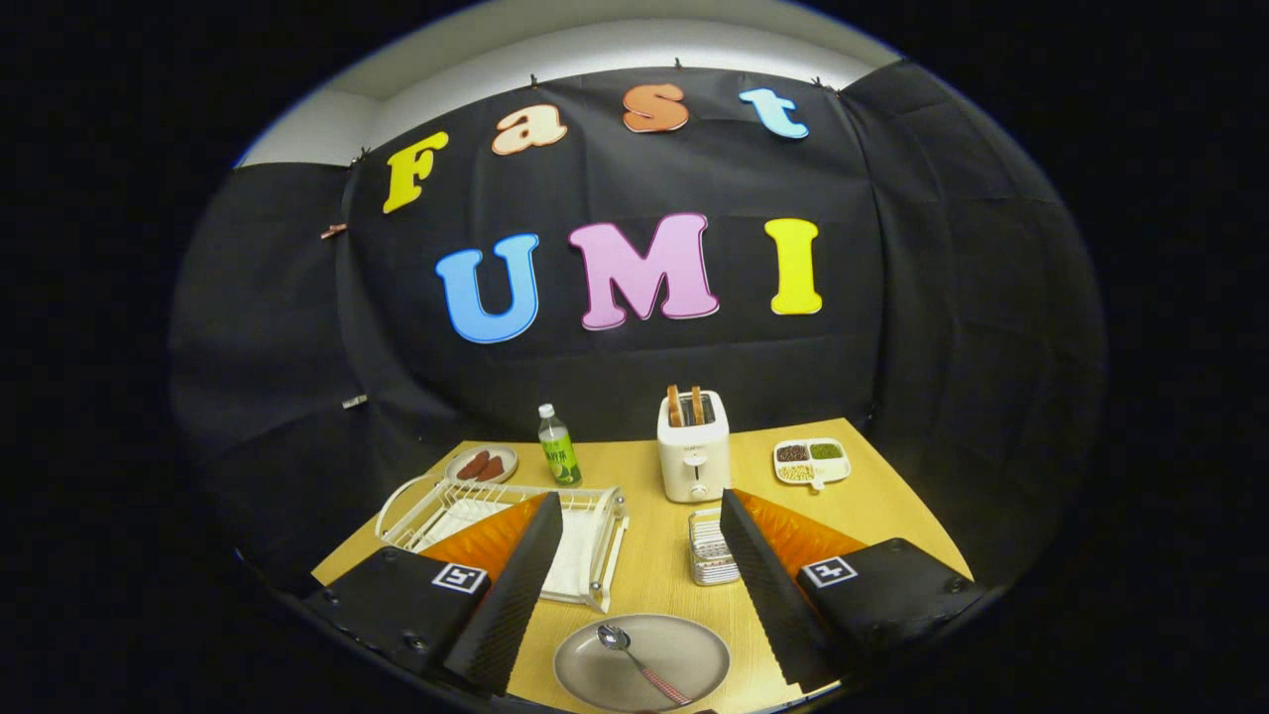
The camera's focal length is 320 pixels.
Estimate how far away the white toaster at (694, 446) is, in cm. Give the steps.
True span ≈ 11.3 cm
Edges: (659, 451), (728, 443)
Apparent span = √((728 − 659)² + (451 − 443)²) = 69 px
Depth = focal length × true span ÷ apparent span = 320 × 11.3 ÷ 69 = 52.4 cm
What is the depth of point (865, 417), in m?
0.895
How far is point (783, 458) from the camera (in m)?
0.609
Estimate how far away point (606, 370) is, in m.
0.842
